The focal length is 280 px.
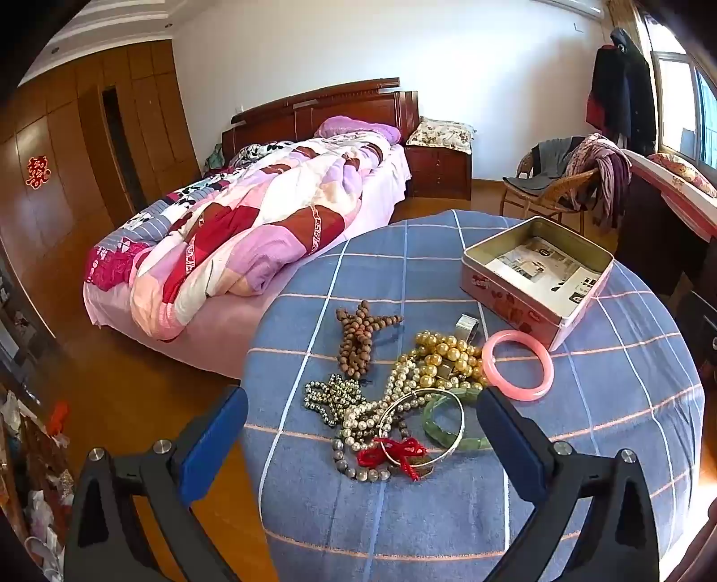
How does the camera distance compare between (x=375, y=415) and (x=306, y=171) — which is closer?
(x=375, y=415)

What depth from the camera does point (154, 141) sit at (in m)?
2.012

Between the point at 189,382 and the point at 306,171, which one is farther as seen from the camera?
the point at 189,382

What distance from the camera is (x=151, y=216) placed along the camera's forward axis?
1.200 meters

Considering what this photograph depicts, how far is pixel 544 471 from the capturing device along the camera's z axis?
0.168 feet

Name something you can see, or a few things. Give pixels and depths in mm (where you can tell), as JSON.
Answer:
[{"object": "blue checked cloth", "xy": [448, 528], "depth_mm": 135}, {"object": "patchwork quilt", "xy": [251, 223]}, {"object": "open pink tin", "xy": [538, 277], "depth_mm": 319}, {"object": "silver bangle", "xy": [421, 425]}, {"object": "green bangle", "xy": [444, 425]}, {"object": "pink bangle", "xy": [518, 364]}]

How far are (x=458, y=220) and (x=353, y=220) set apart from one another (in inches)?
19.89

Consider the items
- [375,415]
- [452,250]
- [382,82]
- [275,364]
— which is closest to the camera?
[375,415]

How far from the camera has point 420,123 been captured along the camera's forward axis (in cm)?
186.5

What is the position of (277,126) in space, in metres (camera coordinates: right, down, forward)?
(-0.814, -1.763, 2.144)

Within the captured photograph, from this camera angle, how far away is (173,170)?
241.3 cm

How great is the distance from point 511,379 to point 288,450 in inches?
8.10

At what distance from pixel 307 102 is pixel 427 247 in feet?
8.167

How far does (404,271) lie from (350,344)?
0.150 meters

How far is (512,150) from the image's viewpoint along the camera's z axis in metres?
1.906

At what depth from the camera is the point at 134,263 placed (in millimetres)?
798

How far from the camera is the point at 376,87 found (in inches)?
70.51

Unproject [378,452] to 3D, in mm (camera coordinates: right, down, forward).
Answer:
(12, 107, 185)
